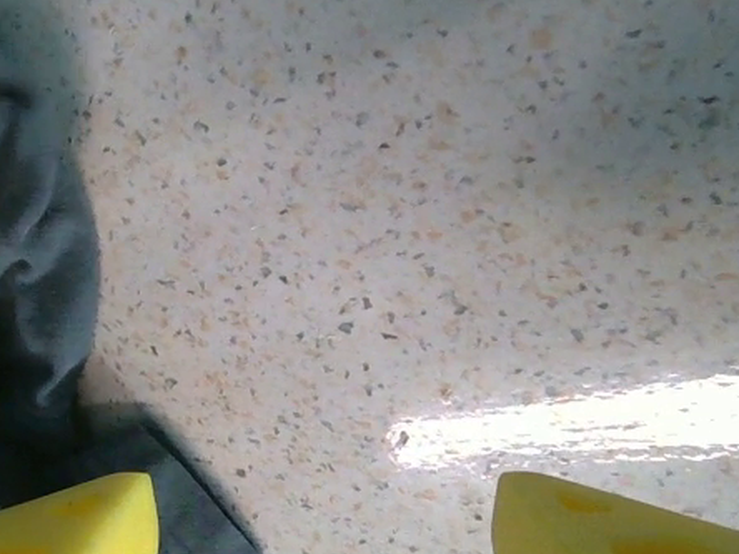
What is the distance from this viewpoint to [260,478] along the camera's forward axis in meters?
0.20

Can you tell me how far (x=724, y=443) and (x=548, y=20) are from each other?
0.09 meters

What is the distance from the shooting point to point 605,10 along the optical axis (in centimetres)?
12.3

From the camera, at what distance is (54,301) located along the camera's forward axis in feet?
0.65

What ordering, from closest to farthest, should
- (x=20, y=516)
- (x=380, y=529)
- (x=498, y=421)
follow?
(x=20, y=516), (x=498, y=421), (x=380, y=529)

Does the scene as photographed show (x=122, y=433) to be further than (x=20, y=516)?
Yes

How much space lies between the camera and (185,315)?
0.635 ft

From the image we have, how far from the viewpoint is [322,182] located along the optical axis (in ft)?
0.52

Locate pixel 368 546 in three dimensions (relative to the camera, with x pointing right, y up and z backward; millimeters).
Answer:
(-1, -80, -195)

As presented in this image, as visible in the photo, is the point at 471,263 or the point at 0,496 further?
the point at 0,496

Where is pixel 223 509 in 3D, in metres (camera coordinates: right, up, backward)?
(-0.049, -0.078, -0.217)

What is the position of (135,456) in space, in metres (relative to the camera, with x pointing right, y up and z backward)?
(-0.076, -0.058, -0.207)

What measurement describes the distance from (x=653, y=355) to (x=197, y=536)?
0.494 ft

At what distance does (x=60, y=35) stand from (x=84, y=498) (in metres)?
0.15

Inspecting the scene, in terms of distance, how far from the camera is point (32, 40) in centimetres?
18.1

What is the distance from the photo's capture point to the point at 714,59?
0.392 feet

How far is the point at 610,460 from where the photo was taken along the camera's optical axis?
0.507 ft

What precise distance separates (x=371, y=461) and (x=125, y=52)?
0.430 feet

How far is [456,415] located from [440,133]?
70 mm

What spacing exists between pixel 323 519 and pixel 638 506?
5.32 inches

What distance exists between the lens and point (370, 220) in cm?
15.8

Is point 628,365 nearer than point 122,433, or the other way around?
point 628,365

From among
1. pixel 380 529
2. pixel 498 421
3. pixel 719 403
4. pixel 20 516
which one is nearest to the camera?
pixel 20 516
